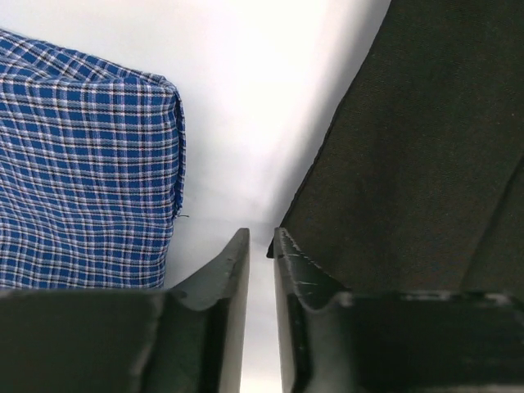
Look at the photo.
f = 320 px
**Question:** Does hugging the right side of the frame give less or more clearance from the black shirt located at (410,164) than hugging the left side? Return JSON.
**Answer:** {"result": "less"}

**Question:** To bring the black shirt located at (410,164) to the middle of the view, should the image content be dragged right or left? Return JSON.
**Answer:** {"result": "left"}

